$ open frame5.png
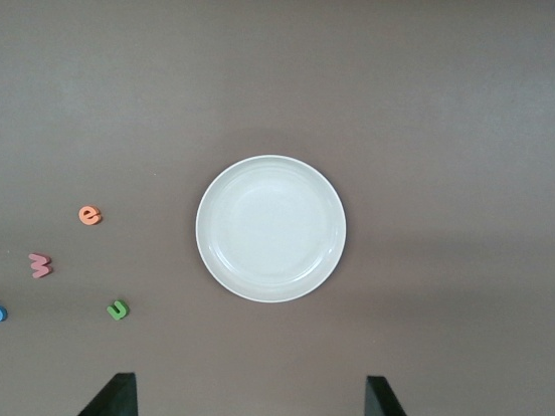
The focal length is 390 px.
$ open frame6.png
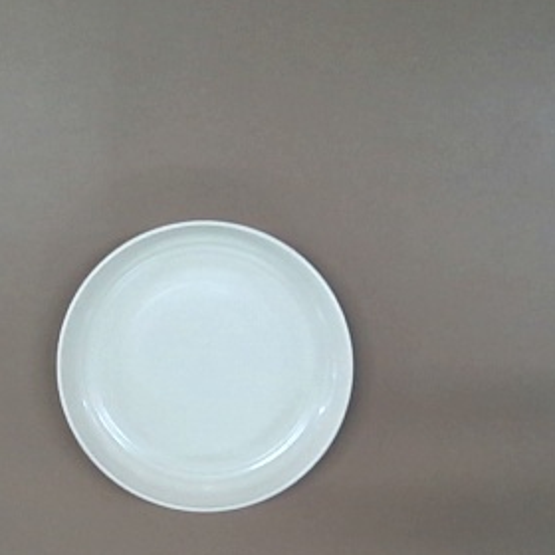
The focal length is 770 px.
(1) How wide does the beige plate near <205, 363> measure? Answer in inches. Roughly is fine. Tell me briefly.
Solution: About 8in, judging by the image.
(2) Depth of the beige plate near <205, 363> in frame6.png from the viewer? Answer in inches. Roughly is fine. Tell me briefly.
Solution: Around 21in.
